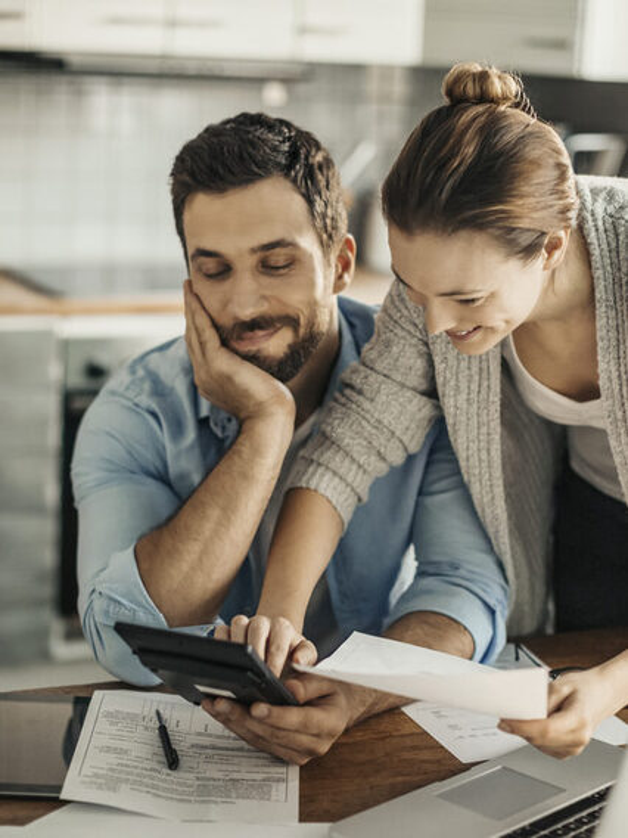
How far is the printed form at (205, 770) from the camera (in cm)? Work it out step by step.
Edges: (76, 742), (298, 785)
Real size parallel to the image plane ≈ 17.2 cm
Apparent size = √((298 - 76)² + (785 - 742)²) = 226 px
Focal length ≈ 1730 px
Distance from the camera = focal length · real size / apparent size = 1730 · 17.2 / 226 = 131.7 cm
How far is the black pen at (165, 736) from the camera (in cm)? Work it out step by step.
Edges: (157, 709), (175, 771)
Real size parallel to the image plane ≈ 4.9 cm
Apparent size = √((175 - 157)² + (771 - 709)²) = 65 px
Distance from the camera = focal length · real size / apparent size = 1730 · 4.9 / 65 = 130.4 cm
